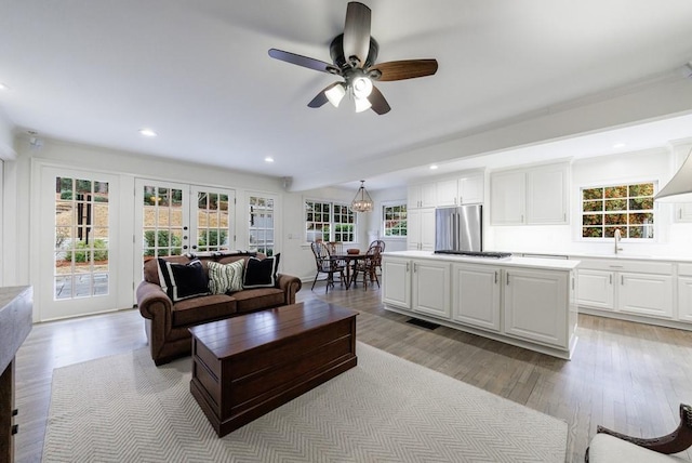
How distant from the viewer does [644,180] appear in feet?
12.6

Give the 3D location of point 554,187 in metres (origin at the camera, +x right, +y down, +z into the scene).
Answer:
(3.27, -0.69, 4.25)

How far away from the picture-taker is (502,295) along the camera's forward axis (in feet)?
9.55

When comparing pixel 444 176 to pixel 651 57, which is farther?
pixel 444 176

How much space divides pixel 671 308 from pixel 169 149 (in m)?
6.96

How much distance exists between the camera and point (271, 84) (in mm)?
2221

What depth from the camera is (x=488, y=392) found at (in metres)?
2.04

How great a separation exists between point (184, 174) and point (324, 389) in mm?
4310

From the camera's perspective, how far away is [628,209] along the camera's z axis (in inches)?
160

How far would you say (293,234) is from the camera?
632 centimetres

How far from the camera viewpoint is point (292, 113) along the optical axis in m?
2.74

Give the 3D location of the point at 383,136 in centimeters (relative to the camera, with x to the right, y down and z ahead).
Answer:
(47, -120, 344)

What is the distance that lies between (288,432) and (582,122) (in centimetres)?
343

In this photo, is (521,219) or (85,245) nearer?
(85,245)

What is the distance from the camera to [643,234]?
3961 mm

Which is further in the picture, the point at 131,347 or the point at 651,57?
the point at 131,347

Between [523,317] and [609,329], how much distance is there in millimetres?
1587

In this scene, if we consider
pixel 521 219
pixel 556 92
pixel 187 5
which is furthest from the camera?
pixel 521 219

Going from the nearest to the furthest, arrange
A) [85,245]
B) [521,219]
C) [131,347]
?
[131,347] → [85,245] → [521,219]

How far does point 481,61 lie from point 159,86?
2507 millimetres

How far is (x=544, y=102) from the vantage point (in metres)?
2.46

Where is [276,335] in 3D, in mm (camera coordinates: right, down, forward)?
(-493, 738, 1913)

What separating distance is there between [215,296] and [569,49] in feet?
12.0
